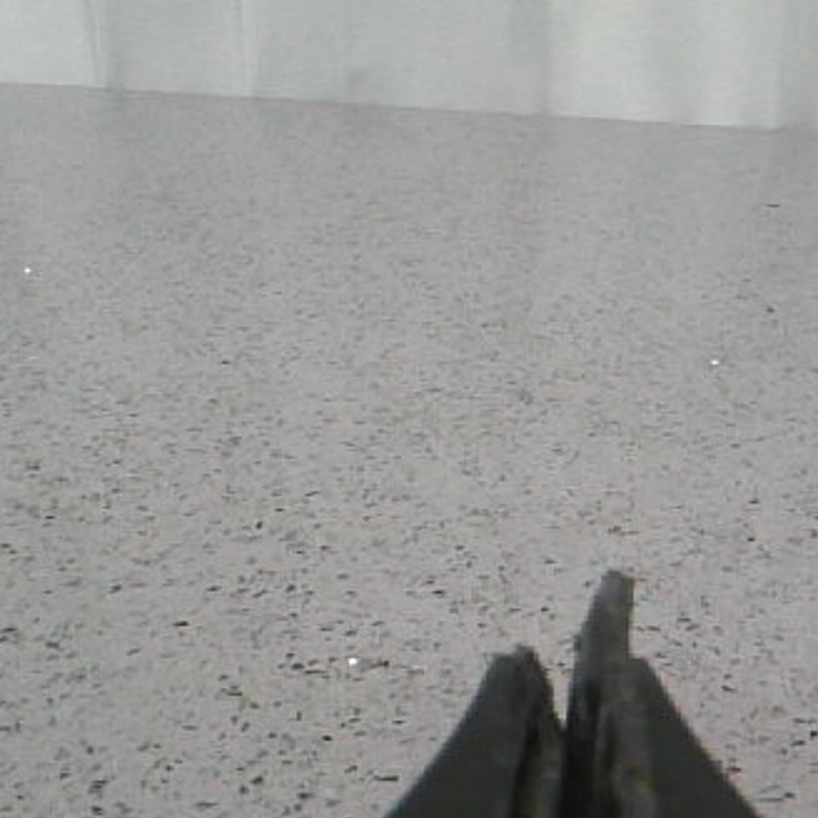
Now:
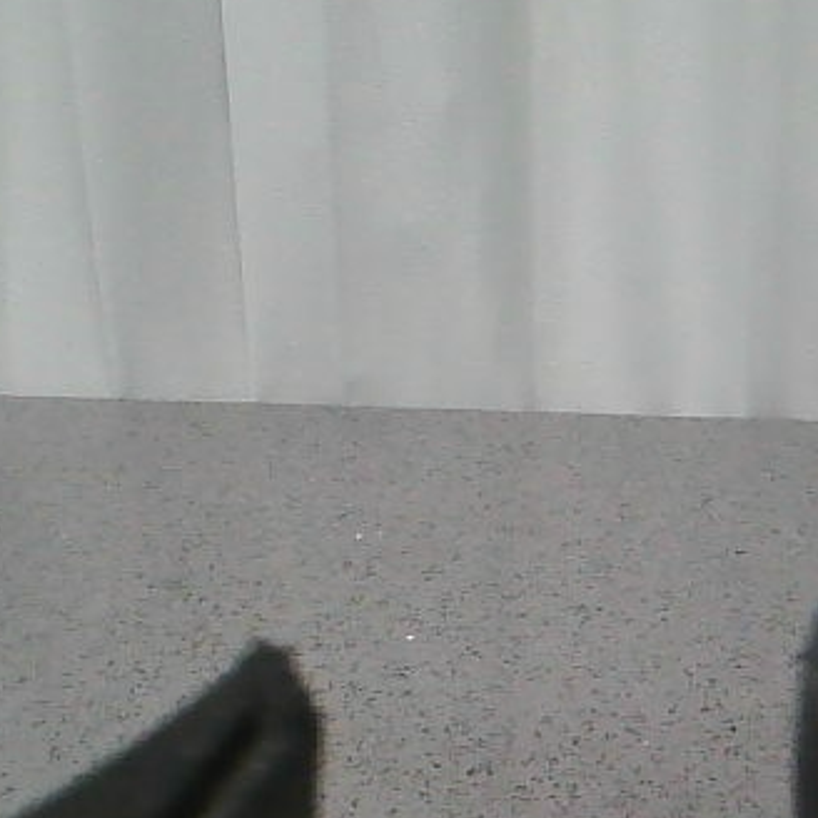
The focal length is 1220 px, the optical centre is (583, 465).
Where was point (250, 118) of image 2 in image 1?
out of view
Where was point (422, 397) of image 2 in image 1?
[430, 100]
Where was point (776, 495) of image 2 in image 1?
[811, 178]
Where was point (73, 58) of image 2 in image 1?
out of view
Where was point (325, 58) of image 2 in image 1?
out of view
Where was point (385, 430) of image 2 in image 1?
[390, 123]
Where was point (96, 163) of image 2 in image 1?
out of view
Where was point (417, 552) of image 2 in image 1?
[426, 198]
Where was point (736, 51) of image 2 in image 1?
out of view
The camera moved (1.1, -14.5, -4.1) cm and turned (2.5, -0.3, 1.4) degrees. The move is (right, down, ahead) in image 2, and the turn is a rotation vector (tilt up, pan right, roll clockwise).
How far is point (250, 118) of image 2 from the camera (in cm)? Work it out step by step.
Same point in image 1: out of view, so can't triangulate
Estimated depth: about 72.7 cm
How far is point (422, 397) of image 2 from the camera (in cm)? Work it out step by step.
Same point in image 1: (430, 100)
Lens distortion: small
With the camera's turn undone = (430, 100) rotated by (-2.5, 0.3, -1.4) degrees = (430, 161)
Parallax in y = 161 - 397 = -236 px
Pixels from centre = 161 - 465 = -304 px
Depth = (focal length * move down - pixels from centre * move ahead) / parallax = (1220 * (-14.5) - (-304) * (-4.1)) / (-236) = (-17690 - 1246.4) / (-236) = -18936.4 / (-236) = 80.2 cm
